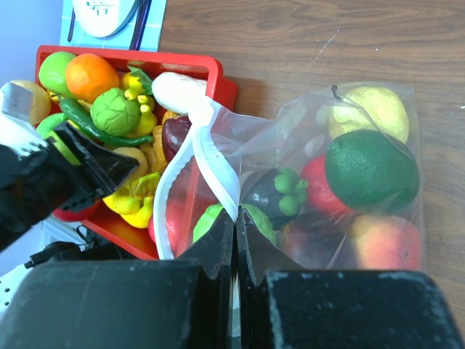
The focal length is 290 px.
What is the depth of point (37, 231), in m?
0.707
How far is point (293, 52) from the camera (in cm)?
36.5
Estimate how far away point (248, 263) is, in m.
0.080
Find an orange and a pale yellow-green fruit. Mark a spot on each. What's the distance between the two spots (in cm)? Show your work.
Orange: pixel (89, 74), depth ≈ 41.8 cm
Pale yellow-green fruit: pixel (381, 102), depth ≈ 26.3 cm
Difference in the image plane ≈ 36.3 cm
Depth difference = 41.8 - 26.3 = 15.5 cm
Total distance = sqrt(difference in the image plane^2 + depth difference^2) = sqrt(36.3^2 + 15.5^2) = 39.5 cm
